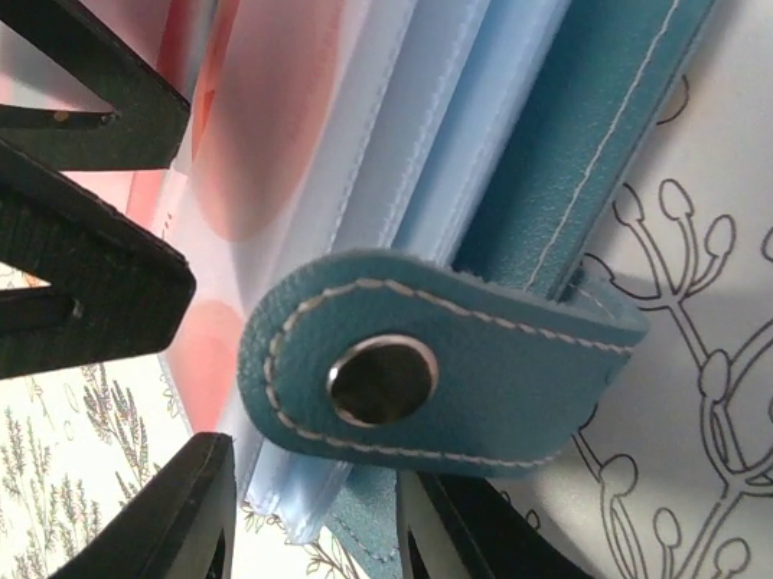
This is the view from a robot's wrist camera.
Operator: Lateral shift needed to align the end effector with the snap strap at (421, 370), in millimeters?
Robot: 9 to the right
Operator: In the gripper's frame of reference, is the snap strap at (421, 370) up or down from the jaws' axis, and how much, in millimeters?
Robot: 34 up
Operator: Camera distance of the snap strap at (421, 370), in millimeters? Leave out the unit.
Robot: 61
